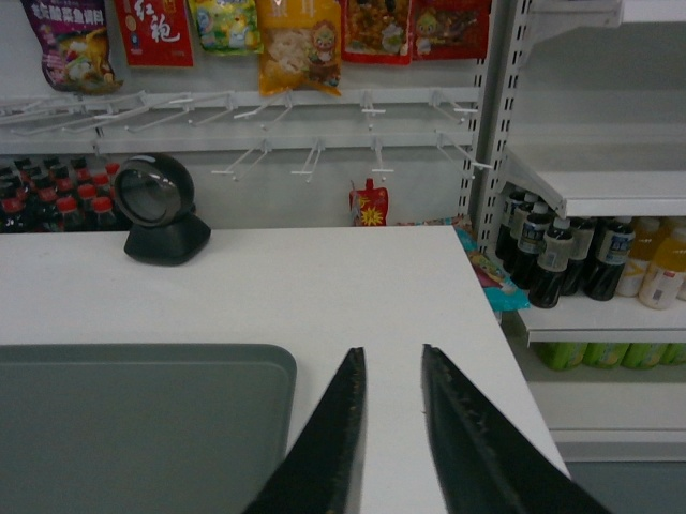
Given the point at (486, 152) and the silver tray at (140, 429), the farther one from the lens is the point at (486, 152).
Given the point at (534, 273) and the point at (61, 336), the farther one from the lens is the point at (534, 273).
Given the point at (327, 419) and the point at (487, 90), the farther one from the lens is the point at (487, 90).
